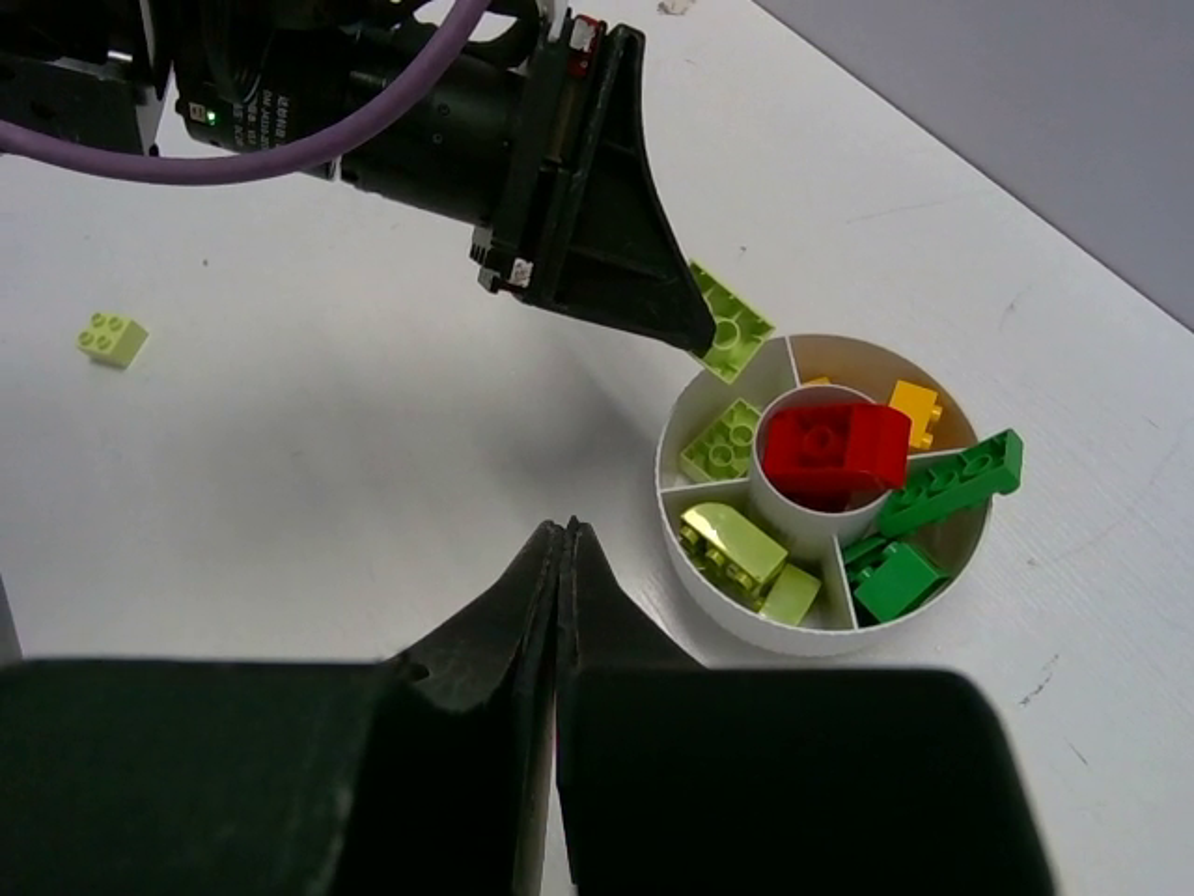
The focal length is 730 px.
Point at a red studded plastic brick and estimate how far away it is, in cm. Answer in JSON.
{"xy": [831, 448], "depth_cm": 29.8}
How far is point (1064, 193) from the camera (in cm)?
46.3
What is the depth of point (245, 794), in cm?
3.0
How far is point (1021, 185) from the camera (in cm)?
48.6
